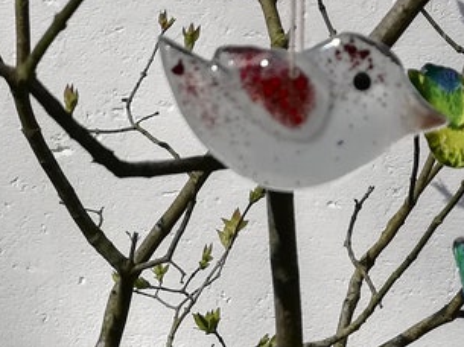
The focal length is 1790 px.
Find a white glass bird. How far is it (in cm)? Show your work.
Pixel: (297, 105)
Edges: (178, 102), (443, 117)
Size in the image = √((443 - 178)² + (117 - 102)²) = 265 px
Real size ≈ 8.0 cm
Depth = focal length · real size / size in the image = 1790 · 8.0 / 265 = 54.0 cm
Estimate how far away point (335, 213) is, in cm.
91.2
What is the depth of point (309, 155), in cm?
53.8
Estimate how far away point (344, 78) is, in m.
0.544
